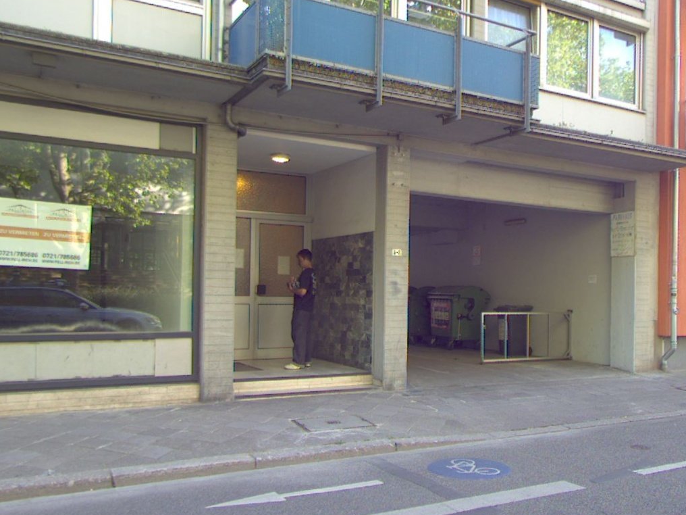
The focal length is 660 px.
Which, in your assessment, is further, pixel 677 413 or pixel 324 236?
pixel 324 236

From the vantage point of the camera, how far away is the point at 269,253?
11387 millimetres

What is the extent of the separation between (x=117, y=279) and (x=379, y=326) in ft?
21.7

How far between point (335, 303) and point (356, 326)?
0.77 meters

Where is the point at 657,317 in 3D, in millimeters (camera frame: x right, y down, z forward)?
(5831, 1063, 11957)

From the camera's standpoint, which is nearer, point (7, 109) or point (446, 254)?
point (7, 109)

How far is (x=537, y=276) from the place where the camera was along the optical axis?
1420 centimetres

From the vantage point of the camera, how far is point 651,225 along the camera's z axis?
1205cm

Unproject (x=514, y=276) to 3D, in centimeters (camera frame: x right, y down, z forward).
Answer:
(391, 42, 1483)

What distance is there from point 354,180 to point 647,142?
4.85m

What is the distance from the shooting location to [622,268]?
1197 centimetres

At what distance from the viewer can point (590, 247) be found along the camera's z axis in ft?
42.3

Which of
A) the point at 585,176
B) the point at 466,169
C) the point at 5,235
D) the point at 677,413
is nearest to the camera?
the point at 5,235

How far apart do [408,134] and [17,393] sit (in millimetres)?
5956

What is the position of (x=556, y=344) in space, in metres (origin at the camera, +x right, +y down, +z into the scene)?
(4.47, 1.74, 13.59)

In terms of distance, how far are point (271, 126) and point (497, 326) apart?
25.2 feet

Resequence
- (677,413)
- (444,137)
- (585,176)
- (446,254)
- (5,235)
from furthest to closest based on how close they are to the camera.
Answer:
(446,254), (585,176), (444,137), (677,413), (5,235)

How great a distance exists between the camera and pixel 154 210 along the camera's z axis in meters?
10.2

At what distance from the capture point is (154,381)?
806cm

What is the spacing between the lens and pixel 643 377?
1073 cm

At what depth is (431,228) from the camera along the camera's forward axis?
17311 millimetres

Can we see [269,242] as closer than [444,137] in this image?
No

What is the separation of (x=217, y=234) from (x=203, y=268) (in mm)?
447
